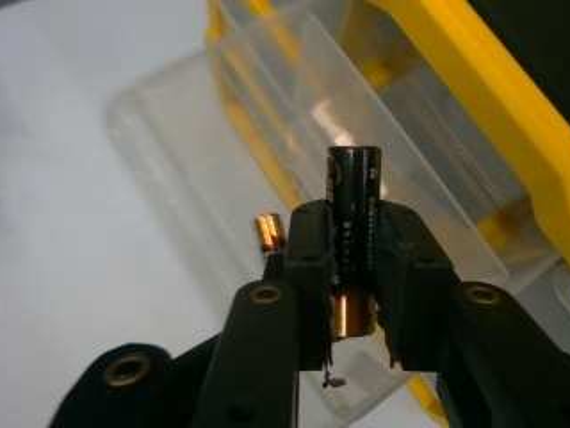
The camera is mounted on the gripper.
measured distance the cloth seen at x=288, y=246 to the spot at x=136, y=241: no cloth in this image
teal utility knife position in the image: not visible
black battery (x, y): x=355, y=184
